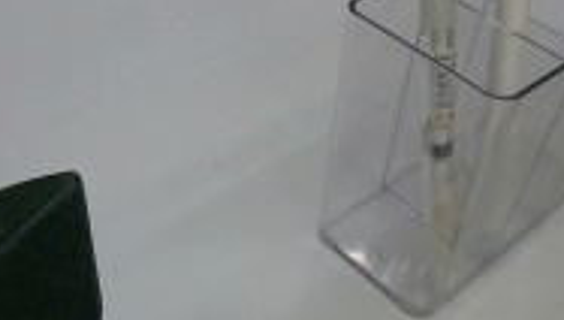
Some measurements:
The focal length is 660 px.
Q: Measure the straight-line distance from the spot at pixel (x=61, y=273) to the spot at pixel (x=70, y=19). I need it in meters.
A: 0.320 m
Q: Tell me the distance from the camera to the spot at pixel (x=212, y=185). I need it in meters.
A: 0.288 m
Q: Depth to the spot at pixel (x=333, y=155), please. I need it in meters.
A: 0.236 m
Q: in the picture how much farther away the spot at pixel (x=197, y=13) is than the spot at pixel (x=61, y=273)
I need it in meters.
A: 0.310 m
